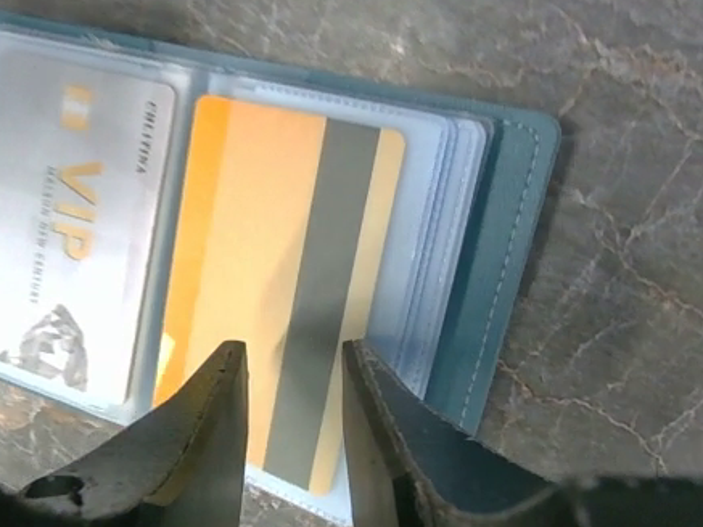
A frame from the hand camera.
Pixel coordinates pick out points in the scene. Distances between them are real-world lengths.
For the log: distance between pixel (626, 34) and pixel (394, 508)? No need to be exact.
12 cm
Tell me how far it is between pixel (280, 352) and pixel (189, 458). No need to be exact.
8 cm
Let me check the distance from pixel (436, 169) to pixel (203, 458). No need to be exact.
9 cm
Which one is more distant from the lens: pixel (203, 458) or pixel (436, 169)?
pixel (436, 169)
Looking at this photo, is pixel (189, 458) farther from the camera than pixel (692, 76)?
no
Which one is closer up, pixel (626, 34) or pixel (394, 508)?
pixel (394, 508)
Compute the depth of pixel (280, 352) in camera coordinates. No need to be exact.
17 cm
